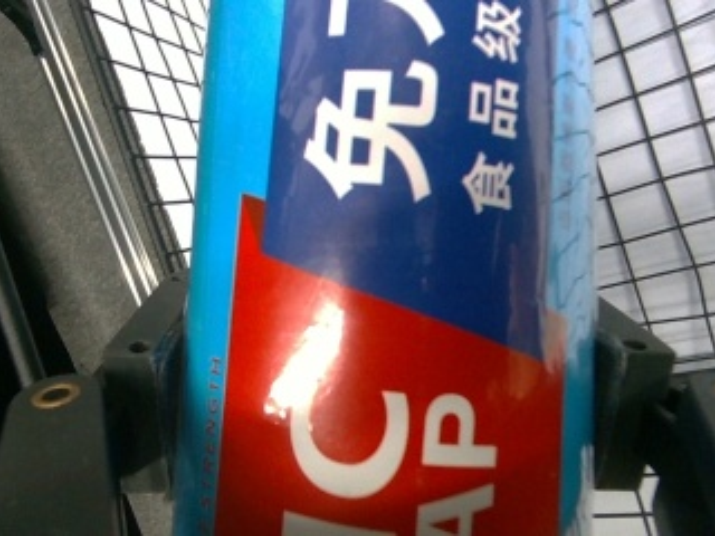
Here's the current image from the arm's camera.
**Question:** Give the pixel coordinates of a blue-and-red can.
**Answer:** column 398, row 278

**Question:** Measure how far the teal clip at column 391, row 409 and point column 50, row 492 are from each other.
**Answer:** I'd need a view that shows the teal clip, and this one doesn't.

